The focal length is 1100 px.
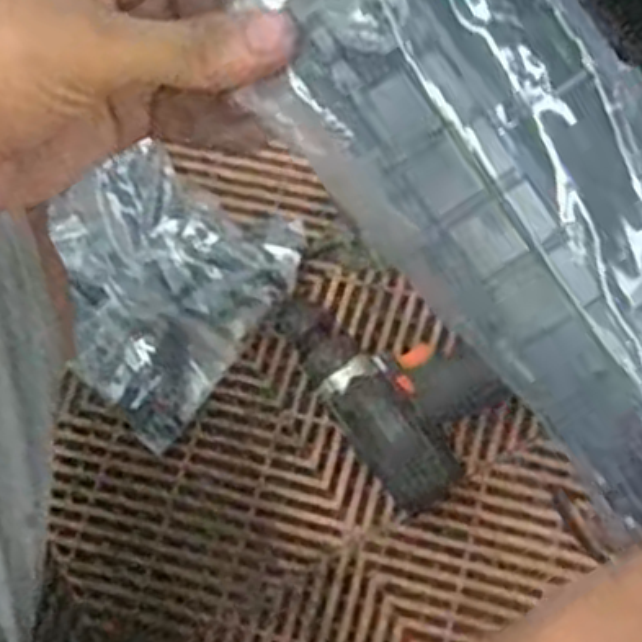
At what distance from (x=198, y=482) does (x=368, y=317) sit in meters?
0.19

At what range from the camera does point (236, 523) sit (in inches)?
32.88

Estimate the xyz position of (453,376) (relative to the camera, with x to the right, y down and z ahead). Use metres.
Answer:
(0.102, 0.043, 0.838)

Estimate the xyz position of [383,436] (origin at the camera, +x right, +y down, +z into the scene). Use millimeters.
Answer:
(46, 85, 802)

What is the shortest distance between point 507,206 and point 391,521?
519mm

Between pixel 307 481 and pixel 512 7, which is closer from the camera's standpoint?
pixel 512 7

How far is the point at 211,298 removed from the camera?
0.84m

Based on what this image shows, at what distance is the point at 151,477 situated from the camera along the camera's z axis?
85.2 cm

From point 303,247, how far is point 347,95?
22.09 inches

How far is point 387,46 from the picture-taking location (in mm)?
319

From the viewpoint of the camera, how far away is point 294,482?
840mm

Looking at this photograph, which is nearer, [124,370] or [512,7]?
[512,7]

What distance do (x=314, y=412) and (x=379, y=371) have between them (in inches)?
3.03

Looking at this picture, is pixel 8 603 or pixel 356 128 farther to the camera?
pixel 8 603

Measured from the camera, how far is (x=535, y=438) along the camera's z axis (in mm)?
832

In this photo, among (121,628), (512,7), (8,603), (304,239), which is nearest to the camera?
(512,7)

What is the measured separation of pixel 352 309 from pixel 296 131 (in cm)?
53.2

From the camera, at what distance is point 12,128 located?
0.33 metres

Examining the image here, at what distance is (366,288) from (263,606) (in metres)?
0.26

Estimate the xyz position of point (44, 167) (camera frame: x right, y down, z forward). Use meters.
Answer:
(-0.087, -0.048, 0.351)

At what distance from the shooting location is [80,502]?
0.84m

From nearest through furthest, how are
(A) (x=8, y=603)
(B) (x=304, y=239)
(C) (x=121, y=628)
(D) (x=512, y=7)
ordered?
(D) (x=512, y=7) < (A) (x=8, y=603) < (C) (x=121, y=628) < (B) (x=304, y=239)

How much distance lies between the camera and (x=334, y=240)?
0.90m
